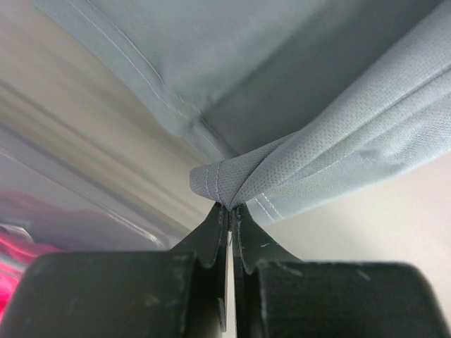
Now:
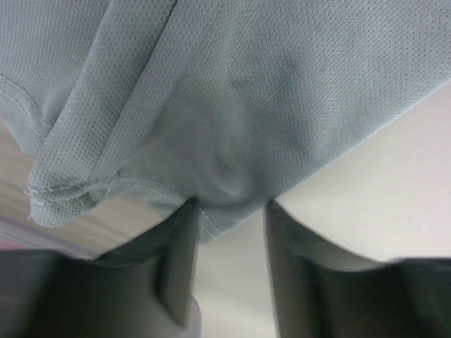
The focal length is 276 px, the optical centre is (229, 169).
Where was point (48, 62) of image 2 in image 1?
[170, 28]
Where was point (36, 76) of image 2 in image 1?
[153, 38]
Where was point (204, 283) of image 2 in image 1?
hidden
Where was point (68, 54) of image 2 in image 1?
[192, 25]
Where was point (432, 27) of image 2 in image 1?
out of view
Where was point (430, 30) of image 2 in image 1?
out of view
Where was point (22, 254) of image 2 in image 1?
on the gripper
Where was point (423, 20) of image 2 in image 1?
out of view
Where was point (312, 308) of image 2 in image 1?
on the gripper
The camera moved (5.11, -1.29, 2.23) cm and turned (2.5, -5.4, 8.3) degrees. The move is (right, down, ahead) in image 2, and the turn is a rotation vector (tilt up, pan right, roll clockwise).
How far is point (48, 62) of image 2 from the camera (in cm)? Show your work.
Same point in image 1: (170, 28)
Lens distortion: small
With the camera's turn undone = (170, 28) rotated by (-2.5, 5.4, -8.3) degrees = (180, 53)
Shift in x = 180 - 48 = 132 px
Pixels from centre = 180 - 229 = -49 px
Depth = (focal length · move right - pixels from centre · move ahead) / shift = (276 · 5.11 - (-49) · 2.23) / 132 = (1410.36 - (-109.27)) / 132 = 1519.63 / 132 = 11.5 cm
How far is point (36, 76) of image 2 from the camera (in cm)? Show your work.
Same point in image 1: (153, 38)
Lens distortion: small
With the camera's turn undone = (153, 38) rotated by (-2.5, 5.4, -8.3) degrees = (165, 65)
Shift in x = 165 - 36 = 129 px
Pixels from centre = 165 - 229 = -64 px
Depth = (focal length · move right - pixels from centre · move ahead) / shift = (276 · 5.11 - (-64) · 2.23) / 129 = (1410.36 - (-142.72)) / 129 = 1553.08 / 129 = 12.0 cm
